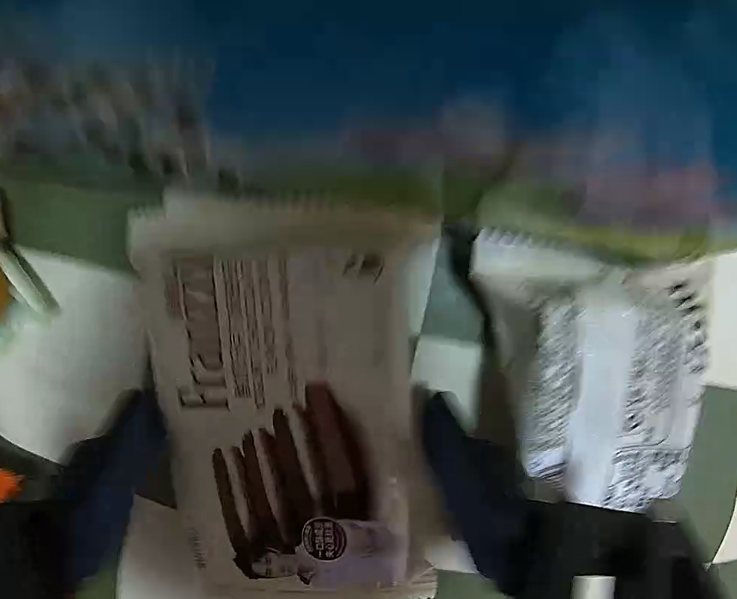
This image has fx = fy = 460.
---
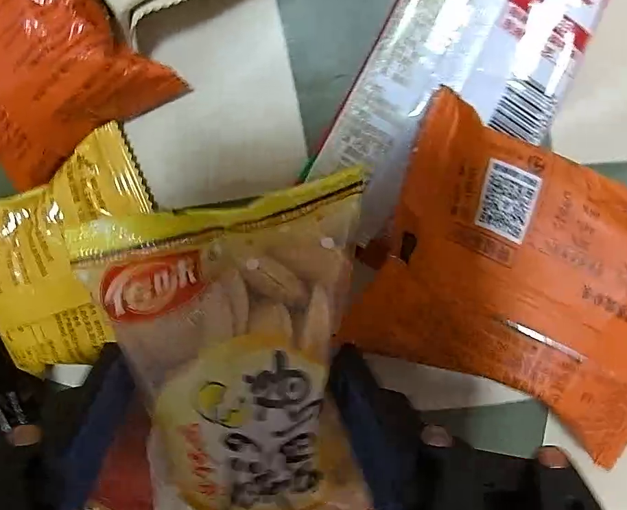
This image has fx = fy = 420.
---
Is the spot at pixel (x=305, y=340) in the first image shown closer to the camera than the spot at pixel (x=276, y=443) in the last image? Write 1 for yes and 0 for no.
0
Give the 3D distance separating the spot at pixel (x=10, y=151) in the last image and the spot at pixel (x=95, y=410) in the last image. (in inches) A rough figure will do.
3 in
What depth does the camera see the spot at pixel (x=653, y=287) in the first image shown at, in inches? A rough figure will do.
5 in
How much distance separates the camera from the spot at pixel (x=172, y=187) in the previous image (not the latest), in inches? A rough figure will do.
5 in
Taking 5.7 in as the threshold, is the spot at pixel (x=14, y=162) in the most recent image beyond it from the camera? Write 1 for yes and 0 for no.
0
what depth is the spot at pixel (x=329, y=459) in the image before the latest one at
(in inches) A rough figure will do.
5 in
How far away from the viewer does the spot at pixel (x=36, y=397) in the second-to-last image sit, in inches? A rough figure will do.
5 in
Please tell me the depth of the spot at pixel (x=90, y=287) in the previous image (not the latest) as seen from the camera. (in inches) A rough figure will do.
5 in
